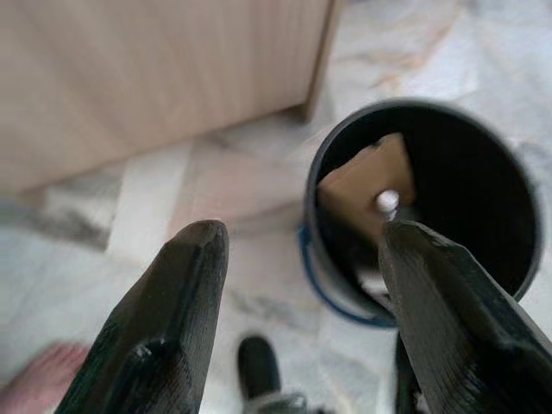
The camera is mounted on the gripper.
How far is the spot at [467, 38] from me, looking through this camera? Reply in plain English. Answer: 34.3 inches.
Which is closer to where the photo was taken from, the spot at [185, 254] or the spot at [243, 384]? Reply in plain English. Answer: That's the spot at [185, 254].
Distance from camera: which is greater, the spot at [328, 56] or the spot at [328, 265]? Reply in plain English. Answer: It's the spot at [328, 56].
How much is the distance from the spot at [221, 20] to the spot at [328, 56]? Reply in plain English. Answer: 8.1 inches or so.
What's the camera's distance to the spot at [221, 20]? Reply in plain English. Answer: That's 16.4 inches.
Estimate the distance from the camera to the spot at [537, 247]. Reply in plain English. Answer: I'd say 16.5 inches.
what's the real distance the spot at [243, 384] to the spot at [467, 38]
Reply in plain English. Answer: About 37.0 inches, straight-line.
